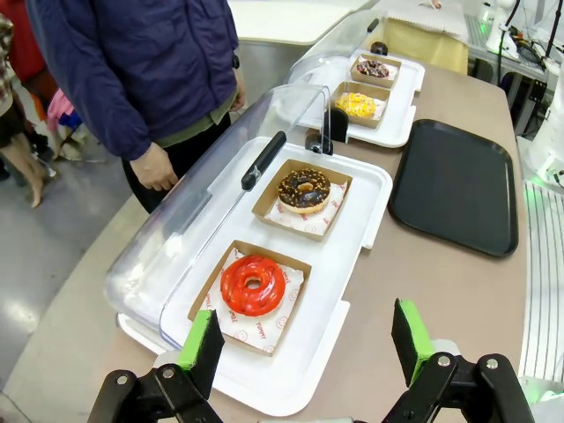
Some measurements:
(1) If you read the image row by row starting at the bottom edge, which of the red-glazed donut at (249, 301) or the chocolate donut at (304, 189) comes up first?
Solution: the red-glazed donut
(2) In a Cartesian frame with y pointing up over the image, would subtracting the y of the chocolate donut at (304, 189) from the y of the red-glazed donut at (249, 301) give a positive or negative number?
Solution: negative
